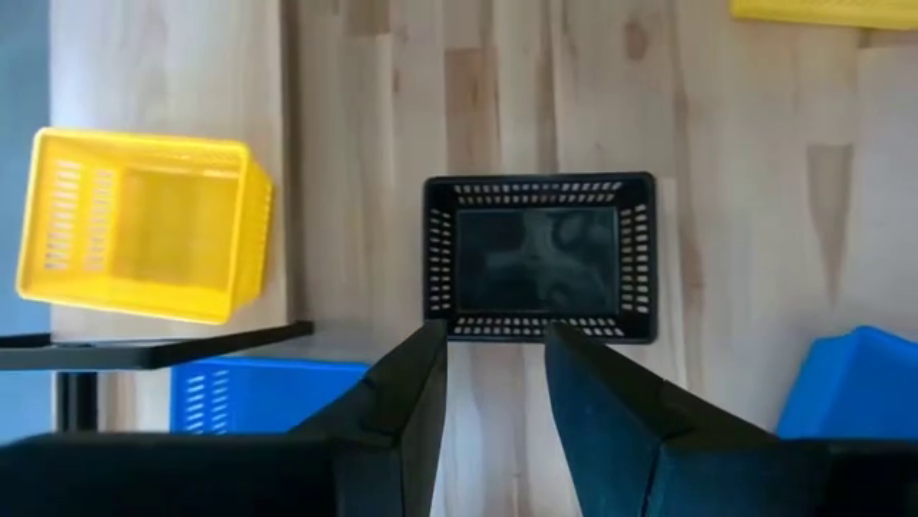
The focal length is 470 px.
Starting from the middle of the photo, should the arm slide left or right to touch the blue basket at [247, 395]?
left
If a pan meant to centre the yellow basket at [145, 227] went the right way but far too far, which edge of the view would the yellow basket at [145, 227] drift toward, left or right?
right
